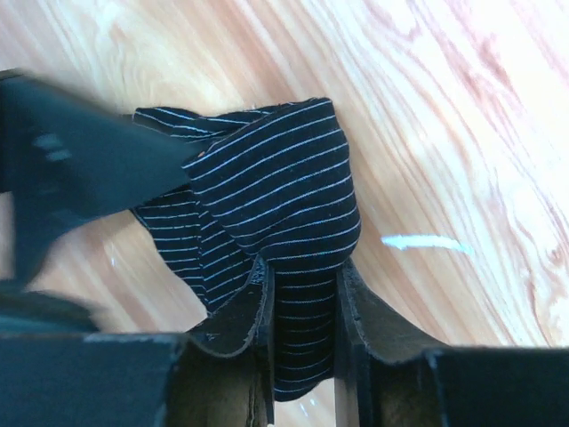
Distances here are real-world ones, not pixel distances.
distance from the spot at pixel [71, 51] to the spot at pixel [396, 18] - 14.4 centimeters
the spot at pixel [71, 51] minus the spot at pixel [237, 97] depth - 2.4 centimeters
sensor-to-spot at pixel [240, 51] distance - 15.1 centimeters
closest between the spot at pixel [133, 197] and the spot at pixel [396, 18] - the spot at pixel [396, 18]
range the spot at pixel [311, 240] to the spot at pixel [296, 152] - 2.8 centimeters
